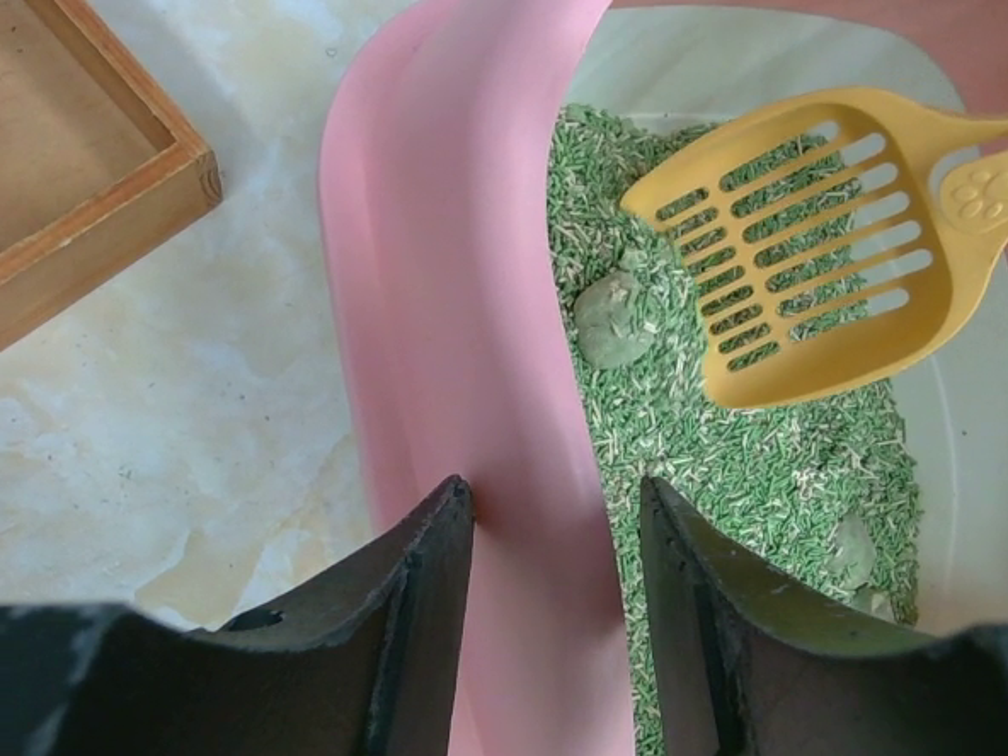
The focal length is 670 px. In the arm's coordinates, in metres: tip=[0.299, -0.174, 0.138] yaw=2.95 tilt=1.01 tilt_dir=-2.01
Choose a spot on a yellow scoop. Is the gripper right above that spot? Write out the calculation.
Yellow scoop: pixel (830, 319)
Going straight down, the gripper lands at: (557, 495)
Offset right in the picture ≈ 0.126 m
Offset up in the picture ≈ 0.060 m
Picture right, in the arm's axes = (cos(yaw), sin(yaw)) = (cos(2.95), sin(2.95)) = (-0.982, 0.190)
Picture up, in the arm's axes = (-sin(yaw), cos(yaw)) = (-0.190, -0.982)
Move = offset right × picture right + offset up × picture up = 0.126 × (-0.982, 0.190) + 0.060 × (-0.190, -0.982) = (-0.135, -0.035) m
New position = tip + move = (0.299, -0.174) + (-0.135, -0.035) = (0.164, -0.209) m
Length of the move = √((-0.135)² + (-0.035)²) = 0.139 m
Lined up (within 0.02 m)? 0.139 ≥ 0.02, so no
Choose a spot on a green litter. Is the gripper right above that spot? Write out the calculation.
Green litter: pixel (777, 475)
Going straight down, the gripper lands at: (557, 495)
Offset right in the picture ≈ 0.142 m
Offset up in the picture ≈ 0.002 m
Picture right, in the arm's axes = (cos(yaw), sin(yaw)) = (cos(2.95), sin(2.95)) = (-0.982, 0.190)
Picture up, in the arm's axes = (-sin(yaw), cos(yaw)) = (-0.190, -0.982)
Move = offset right × picture right + offset up × picture up = 0.142 × (-0.982, 0.190) + 0.002 × (-0.190, -0.982) = (-0.140, 0.025) m
New position = tip + move = (0.299, -0.174) + (-0.140, 0.025) = (0.159, -0.149) m
Length of the move = √((-0.140)² + 0.025²) = 0.142 m
Lined up (within 0.02 m)? 0.142 ≥ 0.02, so no
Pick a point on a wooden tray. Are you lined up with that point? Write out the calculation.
Wooden tray: pixel (111, 157)
Going straight down, the gripper lands at: (557, 495)
Offset right in the picture ≈ -0.119 m
Offset up in the picture ≈ 0.109 m
Picture right, in the arm's axes = (cos(yaw), sin(yaw)) = (cos(2.95), sin(2.95)) = (-0.982, 0.190)
Picture up, in the arm's axes = (-sin(yaw), cos(yaw)) = (-0.190, -0.982)
Move = offset right × picture right + offset up × picture up = -0.119 × (-0.982, 0.190) + 0.109 × (-0.190, -0.982) = (0.096, -0.130) m
New position = tip + move = (0.299, -0.174) + (0.096, -0.130) = (0.395, -0.304) m
Length of the move = √(0.096² + (-0.130)²) = 0.162 m
Lined up (within 0.02 m)? 0.162 ≥ 0.02, so no
